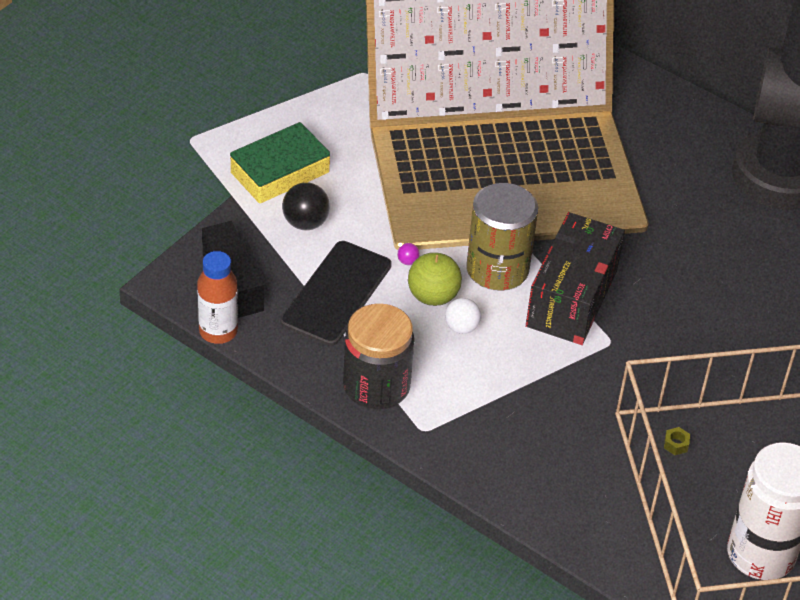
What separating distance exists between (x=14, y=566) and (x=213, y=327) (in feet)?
2.62

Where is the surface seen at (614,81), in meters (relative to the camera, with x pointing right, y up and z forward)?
(0.277, 0.282, 2.549)

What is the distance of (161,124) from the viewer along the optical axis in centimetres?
346.1

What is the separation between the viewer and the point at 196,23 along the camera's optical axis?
364.9 centimetres

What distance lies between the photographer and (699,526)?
2.08 m

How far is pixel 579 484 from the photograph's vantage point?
6.907 ft

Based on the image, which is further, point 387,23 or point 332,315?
point 387,23

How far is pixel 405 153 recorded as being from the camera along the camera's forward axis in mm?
2418

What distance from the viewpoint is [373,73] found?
2.42m

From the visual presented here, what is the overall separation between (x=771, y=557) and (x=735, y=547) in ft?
0.14

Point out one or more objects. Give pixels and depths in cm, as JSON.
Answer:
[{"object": "jar", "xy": [378, 356], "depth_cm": 209.2}, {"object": "box", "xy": [574, 278], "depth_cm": 221.1}]

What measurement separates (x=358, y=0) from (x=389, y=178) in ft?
4.58

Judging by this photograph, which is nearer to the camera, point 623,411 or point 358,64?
point 623,411

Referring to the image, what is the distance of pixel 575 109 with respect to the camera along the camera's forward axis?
248.2cm

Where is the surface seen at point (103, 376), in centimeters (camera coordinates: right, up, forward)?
(-46.1, -11.9, 306.8)

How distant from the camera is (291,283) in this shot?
2281 mm

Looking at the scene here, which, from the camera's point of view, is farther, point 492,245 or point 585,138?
point 585,138

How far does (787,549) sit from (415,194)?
0.65 meters
